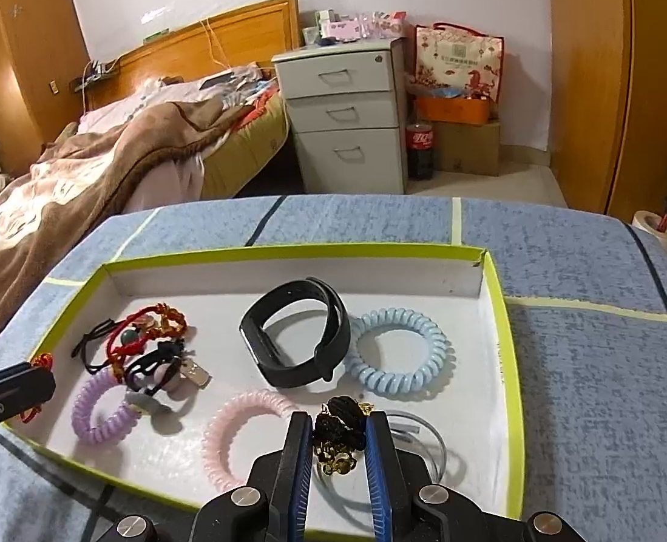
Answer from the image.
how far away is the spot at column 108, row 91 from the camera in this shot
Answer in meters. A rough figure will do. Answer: approximately 1.77 meters
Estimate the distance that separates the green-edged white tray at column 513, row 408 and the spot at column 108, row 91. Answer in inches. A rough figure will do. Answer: approximately 97 inches
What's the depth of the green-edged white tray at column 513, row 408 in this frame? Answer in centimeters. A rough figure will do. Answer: approximately 12 centimeters
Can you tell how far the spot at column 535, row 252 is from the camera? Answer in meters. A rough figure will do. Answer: approximately 0.23 meters
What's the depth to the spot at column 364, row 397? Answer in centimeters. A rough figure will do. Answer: approximately 17 centimeters
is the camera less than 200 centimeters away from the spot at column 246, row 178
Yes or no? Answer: yes
